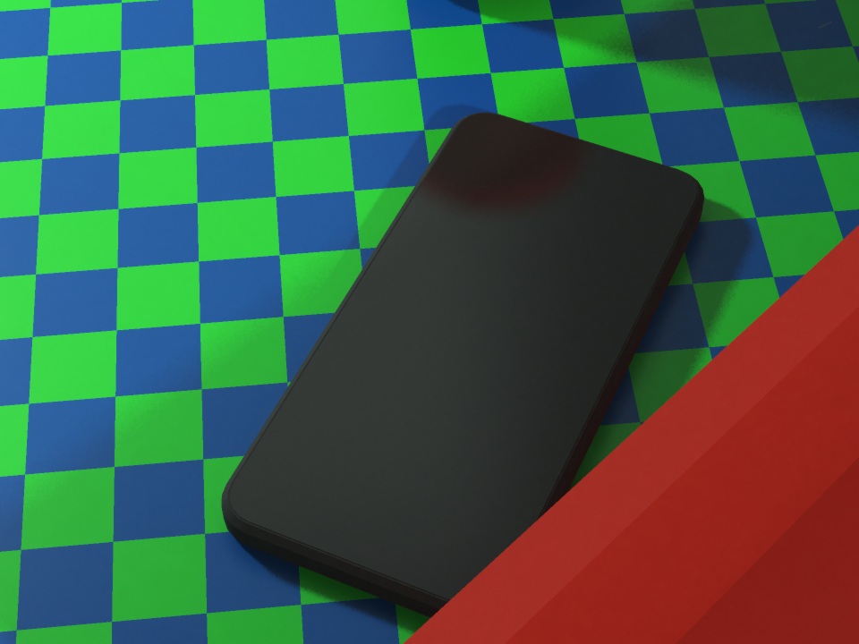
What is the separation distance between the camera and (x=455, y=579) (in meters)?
0.38

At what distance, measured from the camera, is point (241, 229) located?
0.46 metres

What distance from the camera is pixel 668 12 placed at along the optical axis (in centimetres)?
50.6

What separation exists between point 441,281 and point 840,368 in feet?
0.37

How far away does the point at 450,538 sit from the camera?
0.39 m

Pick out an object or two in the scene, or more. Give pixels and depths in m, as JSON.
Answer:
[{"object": "phone", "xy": [465, 362], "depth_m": 0.416}]

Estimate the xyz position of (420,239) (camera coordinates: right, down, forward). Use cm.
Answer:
(-0.2, -2.0, 44.1)

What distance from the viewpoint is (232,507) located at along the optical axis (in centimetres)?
39.1

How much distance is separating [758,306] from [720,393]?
0.12m

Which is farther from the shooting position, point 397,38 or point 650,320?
point 397,38

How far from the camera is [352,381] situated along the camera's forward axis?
1.355 ft

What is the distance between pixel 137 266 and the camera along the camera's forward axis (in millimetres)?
447

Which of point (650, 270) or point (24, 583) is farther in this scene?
point (650, 270)

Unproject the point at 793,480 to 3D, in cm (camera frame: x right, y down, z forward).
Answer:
(7.6, 3.3, 37.3)

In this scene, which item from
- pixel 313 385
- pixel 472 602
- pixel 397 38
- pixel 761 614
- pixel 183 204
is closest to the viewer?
pixel 472 602

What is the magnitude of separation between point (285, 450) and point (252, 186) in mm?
91

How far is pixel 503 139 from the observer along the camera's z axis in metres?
0.46

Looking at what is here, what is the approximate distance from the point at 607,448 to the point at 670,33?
5.68 inches
